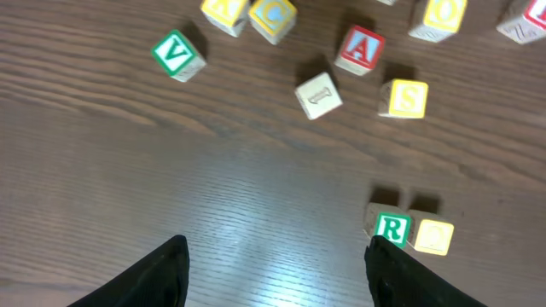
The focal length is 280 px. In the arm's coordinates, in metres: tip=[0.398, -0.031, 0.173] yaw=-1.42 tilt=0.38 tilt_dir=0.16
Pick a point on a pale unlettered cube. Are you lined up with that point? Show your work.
Pale unlettered cube: at (317, 95)
Where the gripper would land: (274, 174)
Gap right in the picture ≈ 0.036 m
Gap up in the picture ≈ 0.073 m
Picture right, in the arm's axes = (cos(yaw), sin(yaw)) = (cos(-1.42), sin(-1.42)) = (0.150, -0.989)
Picture up, in the arm's axes = (-sin(yaw), cos(yaw)) = (0.989, 0.150)
Move = gap right × picture right + gap up × picture up = 0.036 × (0.150, -0.989) + 0.073 × (0.989, 0.150) = (0.078, -0.025) m
Target = tip + move = (0.398, -0.031) + (0.078, -0.025) = (0.476, -0.056) m
Length of the move = √(0.078² + (-0.025)²) = 0.082 m
Lined up (within 0.02 m)? 0.082 ≥ 0.02, so no
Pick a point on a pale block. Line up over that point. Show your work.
Pale block: at (438, 14)
Where the gripper would land: (274, 174)
Gap right in the picture ≈ 0.135 m
Gap up in the picture ≈ 0.140 m
Picture right, in the arm's axes = (cos(yaw), sin(yaw)) = (cos(-1.42), sin(-1.42)) = (0.150, -0.989)
Picture up, in the arm's axes = (-sin(yaw), cos(yaw)) = (0.989, 0.150)
Move = gap right × picture right + gap up × picture up = 0.135 × (0.150, -0.989) + 0.140 × (0.989, 0.150) = (0.159, -0.113) m
Target = tip + move = (0.398, -0.031) + (0.159, -0.113) = (0.557, -0.144) m
Length of the move = √(0.159² + (-0.113)²) = 0.195 m
Lined up already (within 0.02 m)? 0.195 ≥ 0.02, so no
